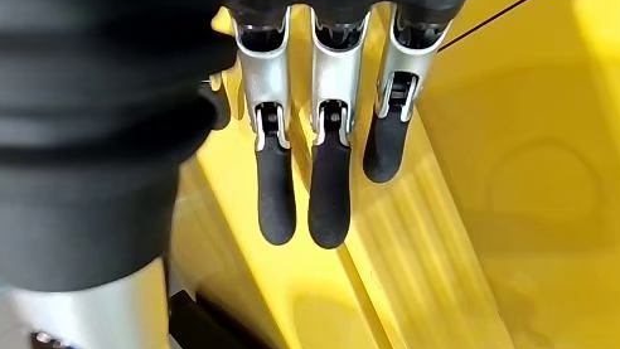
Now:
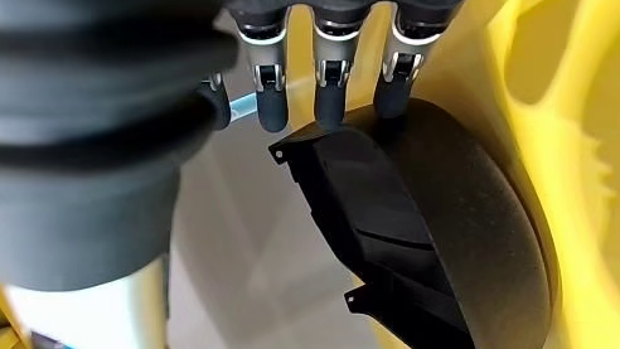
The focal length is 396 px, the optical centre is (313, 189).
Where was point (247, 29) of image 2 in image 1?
on the gripper
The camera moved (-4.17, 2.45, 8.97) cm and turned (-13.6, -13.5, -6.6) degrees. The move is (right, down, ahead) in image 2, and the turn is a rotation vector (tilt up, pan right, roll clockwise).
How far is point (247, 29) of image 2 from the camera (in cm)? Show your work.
Same point in image 1: it moves with the camera, so can't triangulate
Depth by eye ≈ 13.4 cm
